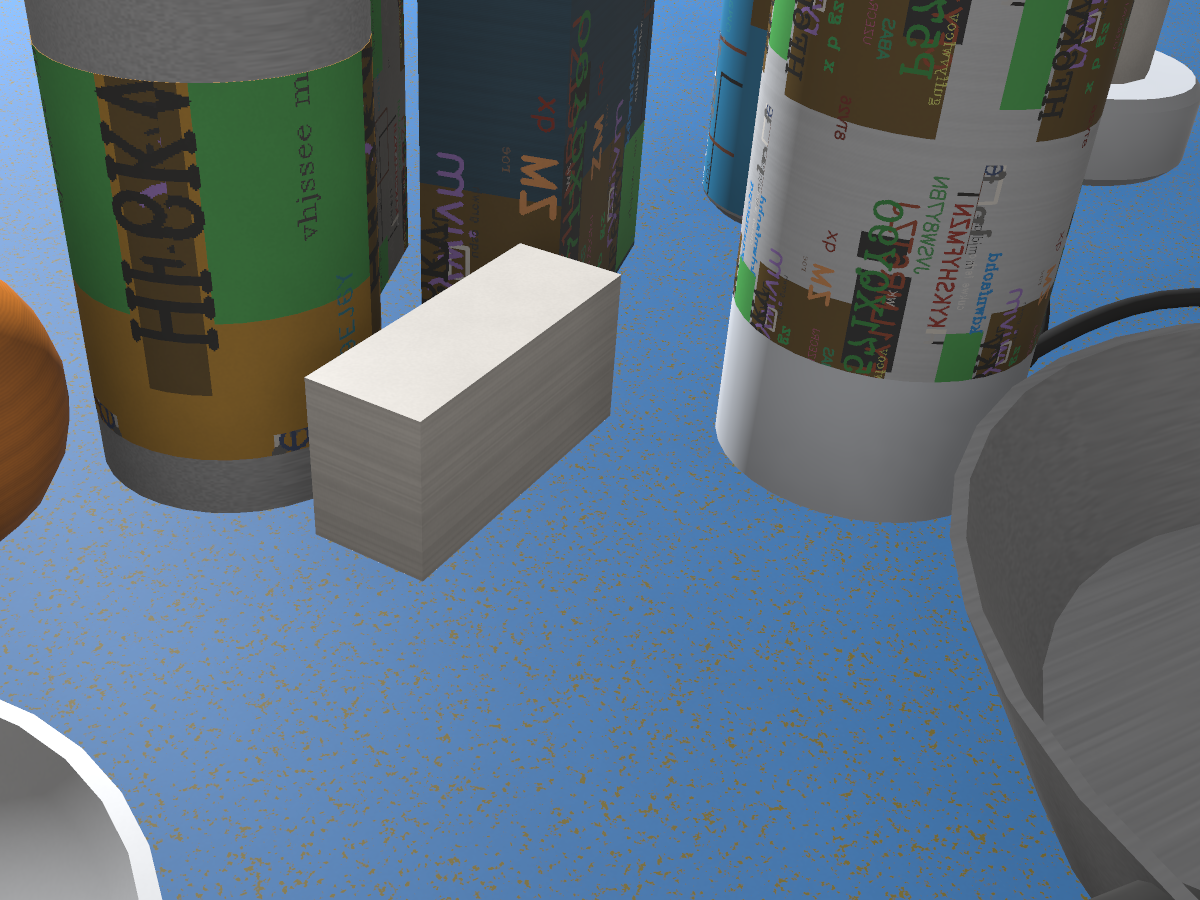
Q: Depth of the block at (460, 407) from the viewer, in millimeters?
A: 278 mm
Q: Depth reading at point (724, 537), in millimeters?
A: 309 mm
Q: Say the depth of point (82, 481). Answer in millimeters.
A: 311 mm
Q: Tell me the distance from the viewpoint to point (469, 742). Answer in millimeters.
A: 250 mm
